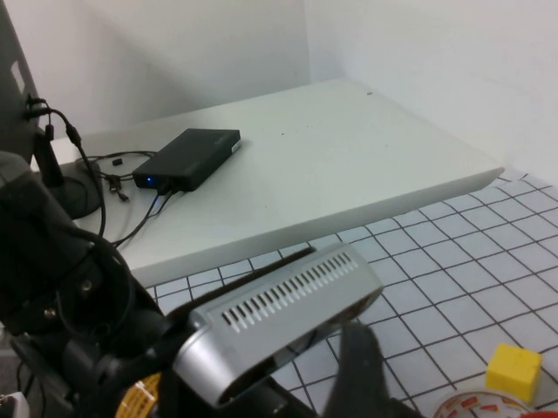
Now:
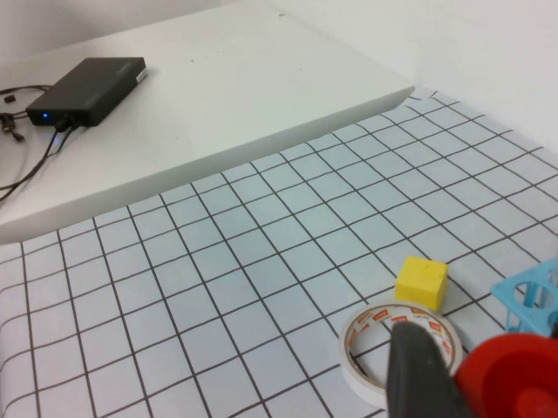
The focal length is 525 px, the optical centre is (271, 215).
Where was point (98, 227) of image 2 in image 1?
[192, 287]
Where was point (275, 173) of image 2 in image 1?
[360, 246]
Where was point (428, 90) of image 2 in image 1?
[518, 172]
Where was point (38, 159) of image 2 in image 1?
[140, 219]
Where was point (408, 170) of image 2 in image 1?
[498, 252]
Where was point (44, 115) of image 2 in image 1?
[148, 179]
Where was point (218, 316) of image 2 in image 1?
[301, 386]
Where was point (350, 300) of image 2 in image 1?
[436, 383]
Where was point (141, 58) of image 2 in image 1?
[237, 131]
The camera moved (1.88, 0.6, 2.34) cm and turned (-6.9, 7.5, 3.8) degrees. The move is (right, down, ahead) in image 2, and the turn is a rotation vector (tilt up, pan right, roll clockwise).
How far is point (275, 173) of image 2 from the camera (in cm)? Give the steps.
Same point in image 1: (360, 246)
Lens distortion: small
Corrected for the turn = (360, 246) rotated by (6.9, -7.5, -3.8) degrees = (290, 179)
Disparity in x = 290 − 275 = 15 px
Pixels from centre = 290 − 271 = 19 px
Depth = (focal length × move right − pixels from centre × move ahead) / disparity = (525 × 1.88 − 19 × 2.34) / 15 = (987 − 44.46) / 15 = 942.54 / 15 = 62.8 cm
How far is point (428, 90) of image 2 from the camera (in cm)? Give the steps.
Same point in image 1: (518, 172)
Lens distortion: small
Corrected for the turn = (518, 172) rotated by (6.9, -7.5, -3.8) degrees = (437, 98)
Disparity in x = 437 − 428 = 9 px, too small to triangulate
Depth by eye ≈ 73.7 cm
